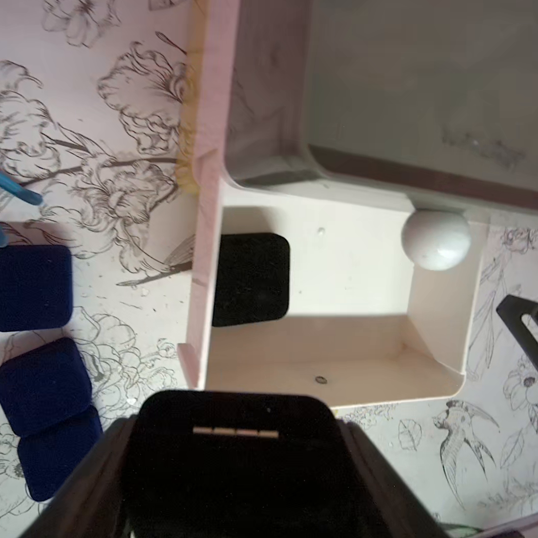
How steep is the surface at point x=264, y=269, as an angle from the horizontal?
~5°.
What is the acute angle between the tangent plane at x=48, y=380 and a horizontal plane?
~8°.
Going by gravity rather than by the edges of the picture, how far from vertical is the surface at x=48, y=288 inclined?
~85°.
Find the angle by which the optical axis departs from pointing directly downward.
~26°.
